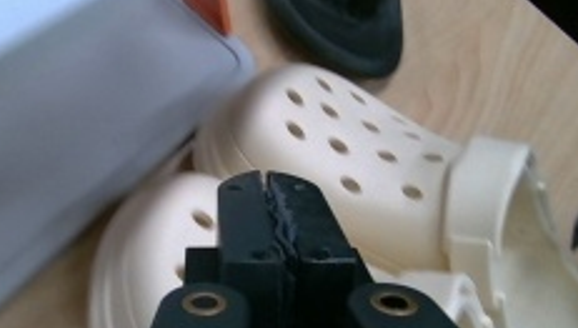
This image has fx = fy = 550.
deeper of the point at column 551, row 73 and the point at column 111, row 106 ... the point at column 551, row 73
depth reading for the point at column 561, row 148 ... 458 millimeters
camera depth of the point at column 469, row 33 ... 483 millimeters
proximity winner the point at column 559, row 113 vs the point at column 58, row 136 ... the point at column 58, row 136
